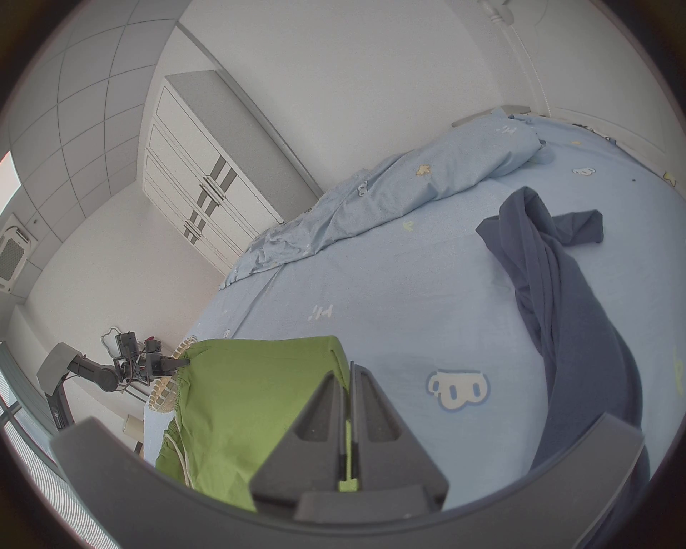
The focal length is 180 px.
Looking through the camera, pixel (472, 358) is about 13 cm away.
The distance between the lens and pixel (480, 203) is 26 cm.
Between pixel (222, 201) and pixel (308, 163), the distance is 76 cm.
Of the two, pixel (359, 195) and pixel (332, 152), the one nearest the camera is pixel (359, 195).
Pixel (403, 228) lies at roughly 34 cm from the camera.
Looking through the camera, pixel (222, 201) is about 125 cm away.
The image puts pixel (308, 163) at a depth of 137 cm.
